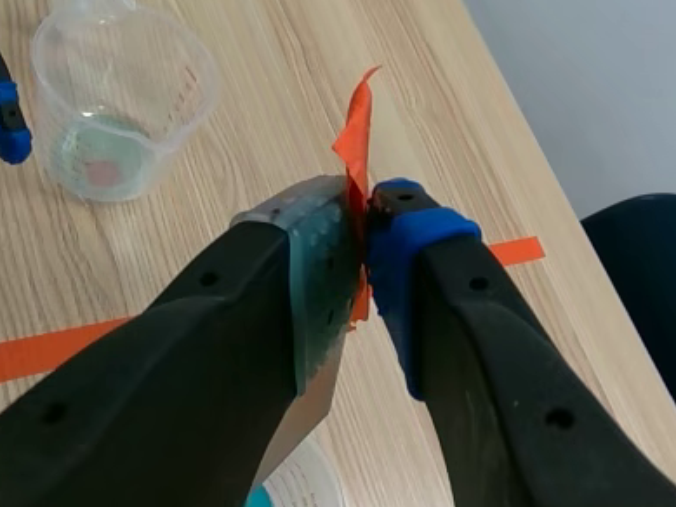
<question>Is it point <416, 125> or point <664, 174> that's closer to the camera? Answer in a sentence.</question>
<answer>Point <416, 125> is in front.</answer>
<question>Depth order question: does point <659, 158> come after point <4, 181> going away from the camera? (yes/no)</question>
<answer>Yes.</answer>
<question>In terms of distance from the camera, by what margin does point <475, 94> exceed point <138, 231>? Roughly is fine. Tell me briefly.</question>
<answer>19 centimeters more distance.</answer>
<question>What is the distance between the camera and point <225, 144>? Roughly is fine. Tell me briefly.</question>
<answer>Depth: 47 centimeters.</answer>
